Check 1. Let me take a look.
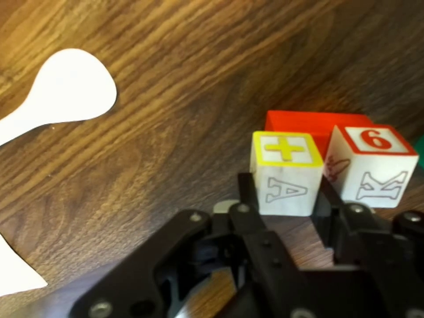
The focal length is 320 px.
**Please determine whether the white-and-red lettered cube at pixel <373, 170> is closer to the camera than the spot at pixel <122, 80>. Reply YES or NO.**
YES

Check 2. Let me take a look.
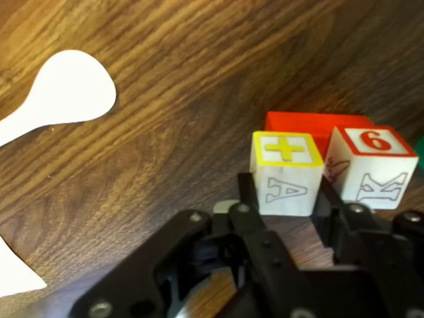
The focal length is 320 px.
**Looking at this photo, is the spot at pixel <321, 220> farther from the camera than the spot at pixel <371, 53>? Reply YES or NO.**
NO

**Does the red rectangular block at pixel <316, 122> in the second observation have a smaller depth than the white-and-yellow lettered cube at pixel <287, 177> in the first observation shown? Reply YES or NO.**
NO

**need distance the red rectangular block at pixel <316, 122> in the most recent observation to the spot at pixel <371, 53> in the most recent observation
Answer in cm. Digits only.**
4.6

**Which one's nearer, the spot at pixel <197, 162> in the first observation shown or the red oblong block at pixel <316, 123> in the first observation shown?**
red oblong block at pixel <316, 123> in the first observation shown

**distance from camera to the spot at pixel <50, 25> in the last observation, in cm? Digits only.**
16.9

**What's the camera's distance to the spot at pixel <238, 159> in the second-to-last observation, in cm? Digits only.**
21.1

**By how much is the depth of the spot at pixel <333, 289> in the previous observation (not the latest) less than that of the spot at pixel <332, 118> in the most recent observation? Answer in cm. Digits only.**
10.0

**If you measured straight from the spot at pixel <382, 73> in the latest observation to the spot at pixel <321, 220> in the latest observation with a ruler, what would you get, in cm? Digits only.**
9.5

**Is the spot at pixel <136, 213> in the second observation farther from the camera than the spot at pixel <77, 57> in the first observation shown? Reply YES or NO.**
YES

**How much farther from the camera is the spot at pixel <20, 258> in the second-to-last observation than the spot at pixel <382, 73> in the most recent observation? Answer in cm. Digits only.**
8.7

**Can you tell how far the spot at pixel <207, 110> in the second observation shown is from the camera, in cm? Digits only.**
19.3

